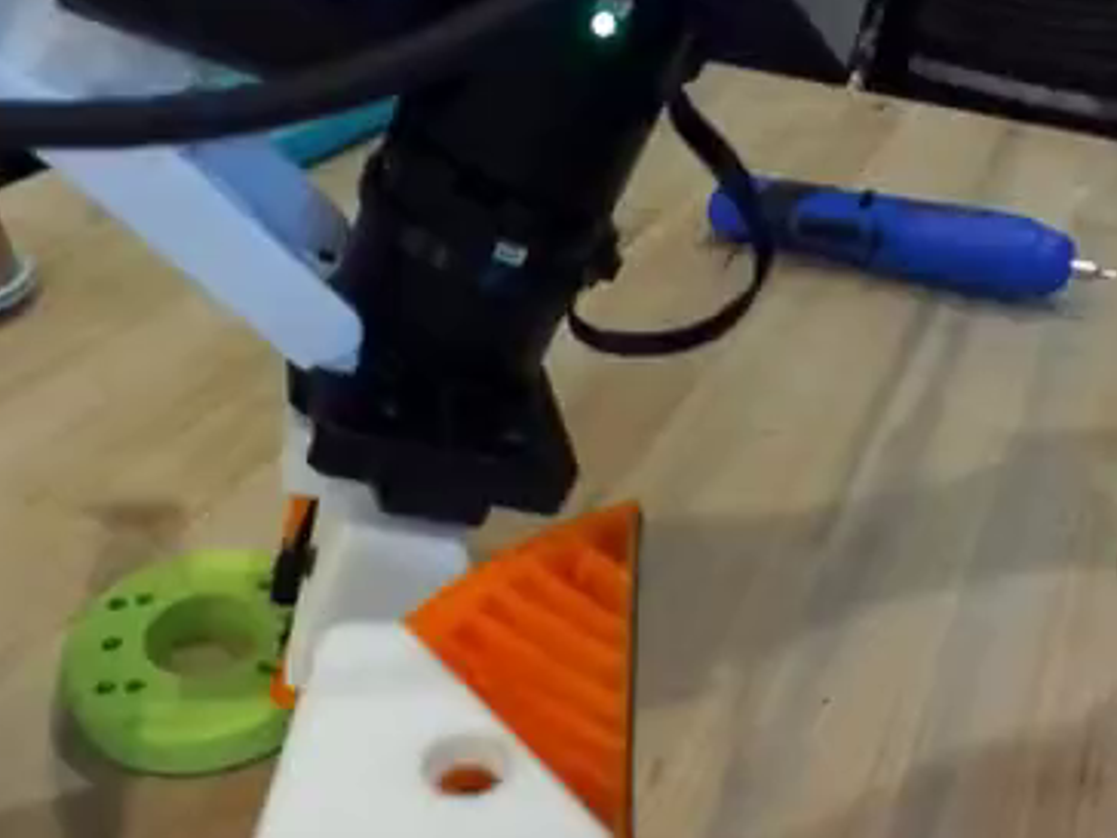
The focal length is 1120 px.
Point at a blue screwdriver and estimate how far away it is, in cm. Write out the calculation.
Pixel: (971, 250)
Edge pixels: (928, 282), (941, 204)
Apparent span = sqrt((941 - 928)^2 + (282 - 204)^2) = 79 px
Actual span: about 4.3 cm
Depth = focal length * actual span / apparent span = 1120 * 4.3 / 79 = 61.0 cm
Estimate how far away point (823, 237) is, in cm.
63.7
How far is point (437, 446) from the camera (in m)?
0.272
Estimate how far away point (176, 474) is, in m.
0.464
